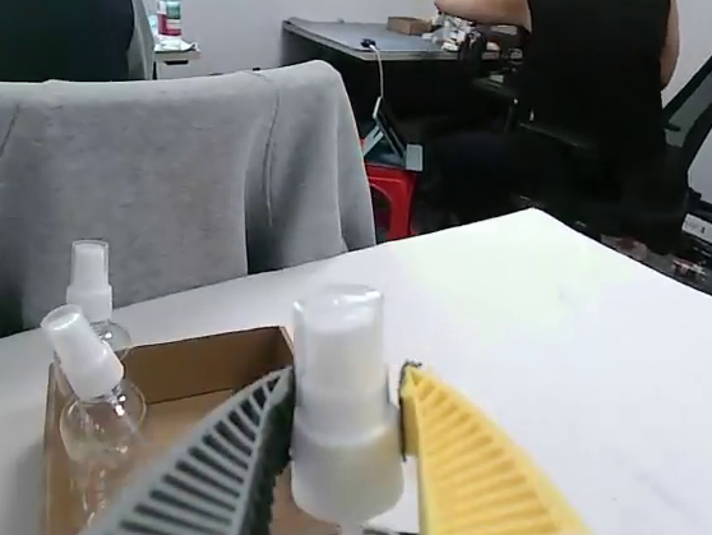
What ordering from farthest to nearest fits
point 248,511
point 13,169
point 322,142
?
point 322,142 > point 13,169 > point 248,511

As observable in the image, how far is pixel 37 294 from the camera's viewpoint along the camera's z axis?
17.59 inches

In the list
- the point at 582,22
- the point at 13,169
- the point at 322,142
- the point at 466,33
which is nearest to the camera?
the point at 13,169

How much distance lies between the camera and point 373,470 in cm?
11.6

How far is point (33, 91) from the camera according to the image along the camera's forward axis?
15.54 inches

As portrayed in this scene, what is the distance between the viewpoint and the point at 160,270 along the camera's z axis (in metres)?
0.486

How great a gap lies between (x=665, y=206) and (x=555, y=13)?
2.020 feet

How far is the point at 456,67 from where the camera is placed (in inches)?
86.72

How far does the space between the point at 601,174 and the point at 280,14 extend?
4.719 ft

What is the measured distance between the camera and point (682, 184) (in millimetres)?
1582

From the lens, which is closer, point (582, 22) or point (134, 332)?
point (134, 332)

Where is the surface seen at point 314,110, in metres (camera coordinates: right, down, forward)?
(-0.037, -0.139, 0.508)

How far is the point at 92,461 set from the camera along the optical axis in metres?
0.297

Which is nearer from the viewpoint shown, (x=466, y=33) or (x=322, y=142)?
(x=322, y=142)

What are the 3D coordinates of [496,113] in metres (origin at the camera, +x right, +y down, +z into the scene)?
(0.528, -0.578, 2.157)

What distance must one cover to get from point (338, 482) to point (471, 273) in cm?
50.2

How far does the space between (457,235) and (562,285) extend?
5.28 inches

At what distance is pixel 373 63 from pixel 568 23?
3.019 feet

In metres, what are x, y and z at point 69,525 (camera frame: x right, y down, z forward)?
(-0.149, 0.134, 0.301)

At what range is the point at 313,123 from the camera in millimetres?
509

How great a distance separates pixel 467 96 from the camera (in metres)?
2.211

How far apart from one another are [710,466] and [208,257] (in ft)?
1.371
